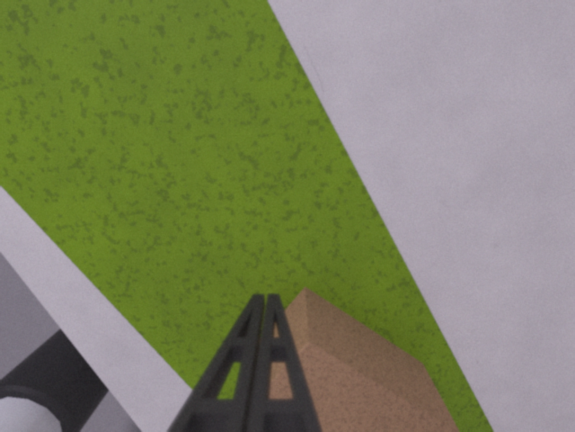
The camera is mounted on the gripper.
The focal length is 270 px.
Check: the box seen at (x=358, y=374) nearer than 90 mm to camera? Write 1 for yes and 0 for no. 0
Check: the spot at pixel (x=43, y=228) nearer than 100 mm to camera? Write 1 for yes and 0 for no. 0
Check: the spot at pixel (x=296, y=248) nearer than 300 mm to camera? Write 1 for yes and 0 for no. 1
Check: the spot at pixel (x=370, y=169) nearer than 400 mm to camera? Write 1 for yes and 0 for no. 1
